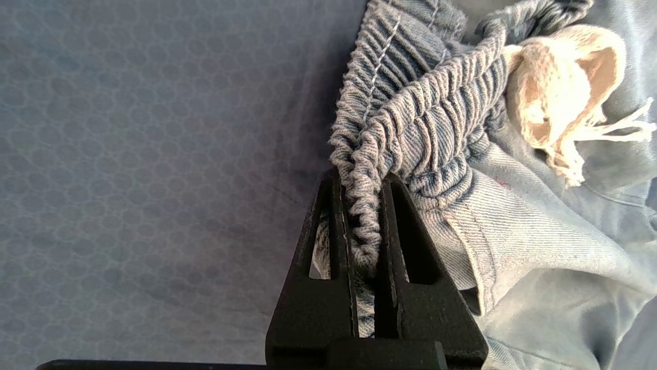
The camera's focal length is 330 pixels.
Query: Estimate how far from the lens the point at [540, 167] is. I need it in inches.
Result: Depth: 7.9 in.
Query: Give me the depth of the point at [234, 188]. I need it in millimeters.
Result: 144 mm.
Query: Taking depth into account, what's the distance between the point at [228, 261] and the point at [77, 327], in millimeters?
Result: Just about 60 mm.
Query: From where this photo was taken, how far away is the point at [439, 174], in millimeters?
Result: The point at [439, 174] sits about 143 mm away.
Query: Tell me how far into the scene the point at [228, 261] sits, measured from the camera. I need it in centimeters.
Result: It's roughly 15.0 cm from the lens.
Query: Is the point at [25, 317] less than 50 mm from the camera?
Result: no
